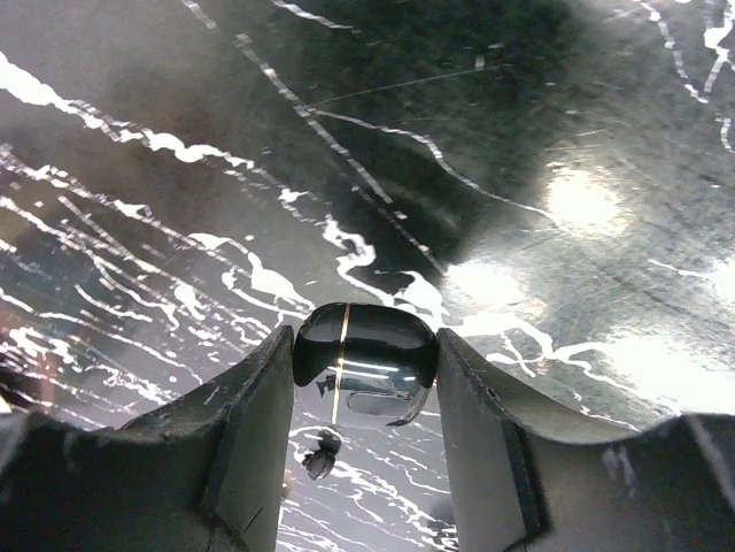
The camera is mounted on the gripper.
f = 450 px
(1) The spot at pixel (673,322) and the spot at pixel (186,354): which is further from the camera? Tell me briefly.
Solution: That's the spot at pixel (186,354).
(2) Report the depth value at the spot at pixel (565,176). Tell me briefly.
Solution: Close to 12.6 centimetres.
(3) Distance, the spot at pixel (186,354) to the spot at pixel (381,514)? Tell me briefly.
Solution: About 18.7 centimetres, straight-line.
